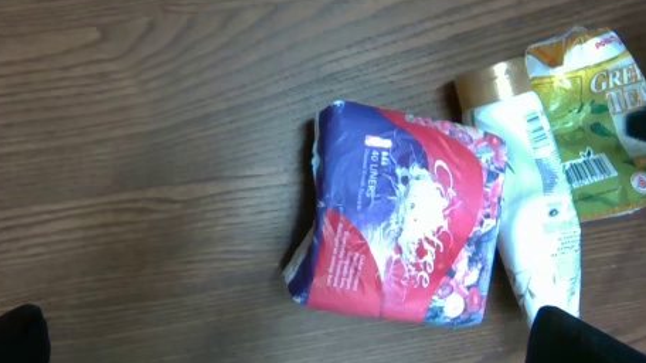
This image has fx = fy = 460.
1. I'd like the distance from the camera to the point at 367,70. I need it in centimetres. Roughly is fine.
Looks like 35 centimetres.
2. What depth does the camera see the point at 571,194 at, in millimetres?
The depth is 331 millimetres.
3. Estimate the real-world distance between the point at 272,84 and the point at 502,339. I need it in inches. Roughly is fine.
Roughly 10 inches in a straight line.
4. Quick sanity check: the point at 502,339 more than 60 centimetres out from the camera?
No.
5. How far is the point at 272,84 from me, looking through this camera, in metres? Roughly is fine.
About 0.34 metres.
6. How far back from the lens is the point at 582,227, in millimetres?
Somewhere near 375 millimetres.
